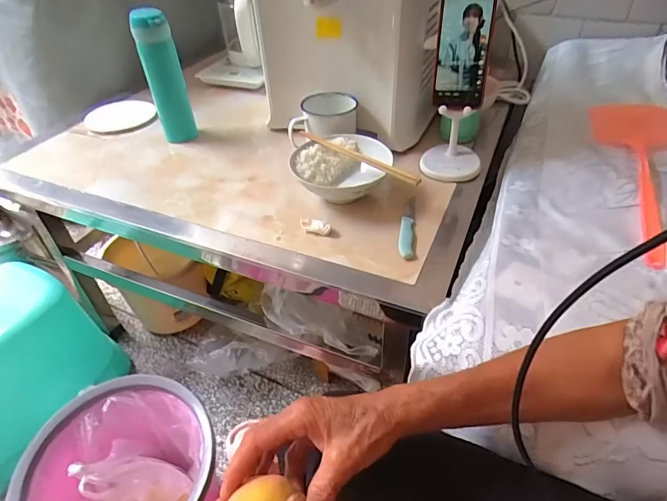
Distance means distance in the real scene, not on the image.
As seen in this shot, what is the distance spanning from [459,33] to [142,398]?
73.6 centimetres

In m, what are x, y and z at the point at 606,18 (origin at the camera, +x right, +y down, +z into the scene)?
(0.596, -0.508, 0.931)

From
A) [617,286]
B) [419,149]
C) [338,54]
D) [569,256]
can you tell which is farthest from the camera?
[419,149]

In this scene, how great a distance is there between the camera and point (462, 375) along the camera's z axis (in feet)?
1.199

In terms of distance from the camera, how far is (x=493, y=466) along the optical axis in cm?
41.4

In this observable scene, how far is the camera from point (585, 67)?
91.4 cm

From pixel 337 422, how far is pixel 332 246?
29.0 cm

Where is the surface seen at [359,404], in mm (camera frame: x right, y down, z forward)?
(21, 123, 342)

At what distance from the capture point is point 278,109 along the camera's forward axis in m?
0.794

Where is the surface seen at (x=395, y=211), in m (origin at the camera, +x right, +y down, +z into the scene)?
(0.095, -0.060, 0.652)

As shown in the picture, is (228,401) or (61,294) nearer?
(61,294)

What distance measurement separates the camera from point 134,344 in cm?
108.8

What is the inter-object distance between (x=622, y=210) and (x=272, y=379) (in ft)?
2.525

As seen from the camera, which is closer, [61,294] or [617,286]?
[617,286]

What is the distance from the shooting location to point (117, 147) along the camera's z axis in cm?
80.6

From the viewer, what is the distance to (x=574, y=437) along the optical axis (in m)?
0.388

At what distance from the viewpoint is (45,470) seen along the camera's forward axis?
61.1 centimetres

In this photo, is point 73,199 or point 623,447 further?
point 73,199

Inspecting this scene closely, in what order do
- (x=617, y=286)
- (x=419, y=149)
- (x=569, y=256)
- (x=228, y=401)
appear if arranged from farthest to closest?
(x=228, y=401) → (x=419, y=149) → (x=569, y=256) → (x=617, y=286)

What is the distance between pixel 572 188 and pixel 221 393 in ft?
2.701

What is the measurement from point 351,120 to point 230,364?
587mm

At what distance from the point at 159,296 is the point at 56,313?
0.208 m

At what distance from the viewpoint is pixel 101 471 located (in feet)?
1.858
